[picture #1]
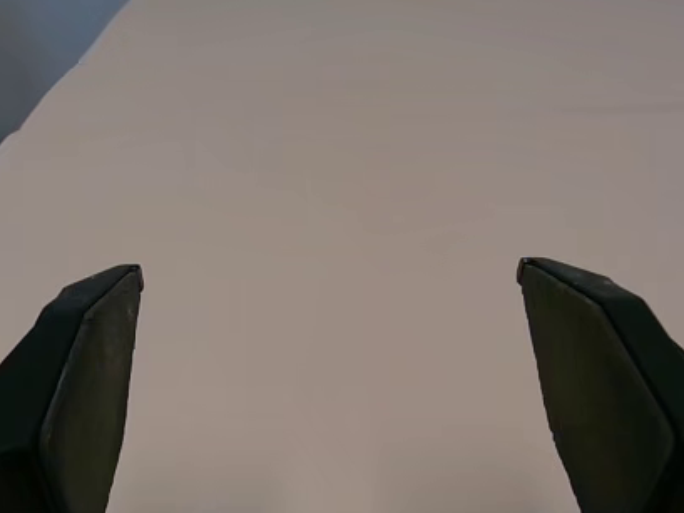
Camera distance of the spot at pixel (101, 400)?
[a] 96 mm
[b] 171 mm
[a]

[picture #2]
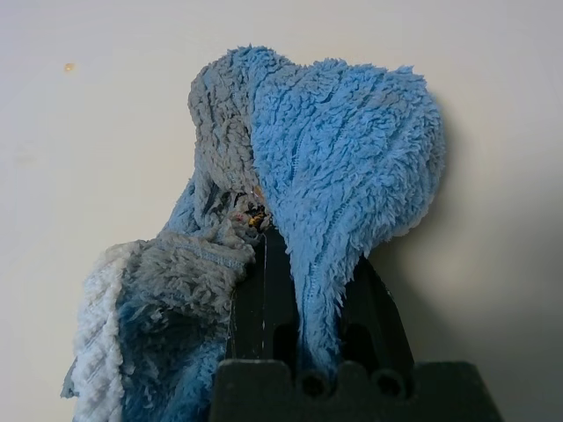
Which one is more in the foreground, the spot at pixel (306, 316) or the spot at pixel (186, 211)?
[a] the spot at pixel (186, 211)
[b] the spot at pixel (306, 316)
[b]

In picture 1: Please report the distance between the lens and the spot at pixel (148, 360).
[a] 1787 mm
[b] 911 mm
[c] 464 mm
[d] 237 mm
[d]

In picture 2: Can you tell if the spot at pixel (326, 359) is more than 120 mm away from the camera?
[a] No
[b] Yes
[a]

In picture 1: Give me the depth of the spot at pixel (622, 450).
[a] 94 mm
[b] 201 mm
[a]

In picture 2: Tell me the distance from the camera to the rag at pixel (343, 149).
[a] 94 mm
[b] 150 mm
[a]

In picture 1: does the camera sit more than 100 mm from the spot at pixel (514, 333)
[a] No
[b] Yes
[b]

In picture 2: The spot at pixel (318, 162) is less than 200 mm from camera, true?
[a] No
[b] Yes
[b]

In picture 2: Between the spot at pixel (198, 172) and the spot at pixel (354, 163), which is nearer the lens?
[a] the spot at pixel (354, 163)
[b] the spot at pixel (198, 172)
[a]

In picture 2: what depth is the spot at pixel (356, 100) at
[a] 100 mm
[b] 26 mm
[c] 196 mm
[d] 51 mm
[a]

